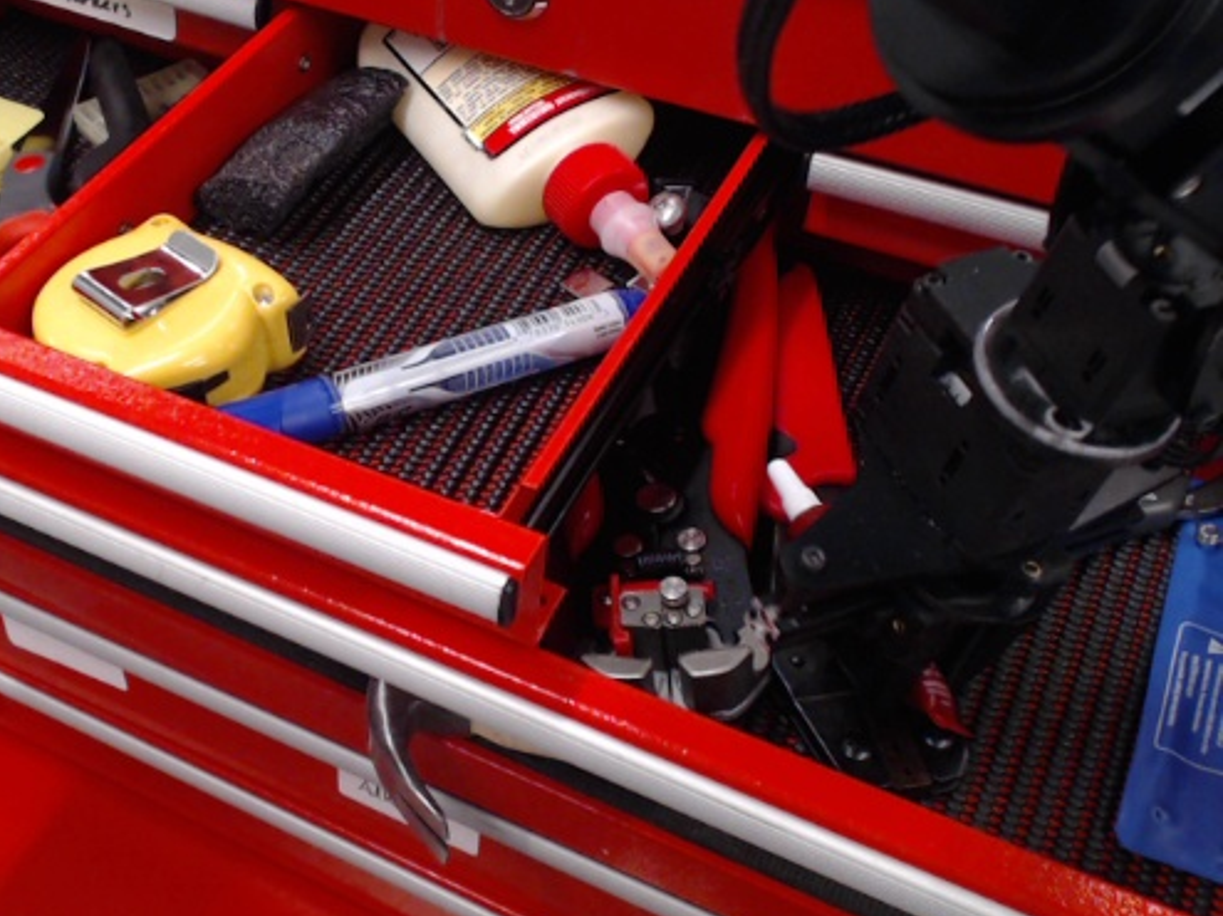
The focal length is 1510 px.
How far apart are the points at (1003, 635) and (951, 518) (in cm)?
5.3
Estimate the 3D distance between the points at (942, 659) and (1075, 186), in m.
0.143
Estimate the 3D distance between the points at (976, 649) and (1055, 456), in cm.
9.2
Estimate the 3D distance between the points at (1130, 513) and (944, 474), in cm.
6.6
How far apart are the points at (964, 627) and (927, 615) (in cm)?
4.4
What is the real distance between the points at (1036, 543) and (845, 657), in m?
0.064
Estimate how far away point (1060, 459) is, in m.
0.281
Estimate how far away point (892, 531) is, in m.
0.317
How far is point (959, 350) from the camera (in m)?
0.300
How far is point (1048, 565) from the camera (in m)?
0.334
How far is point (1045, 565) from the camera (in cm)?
33.5
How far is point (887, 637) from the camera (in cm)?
33.3
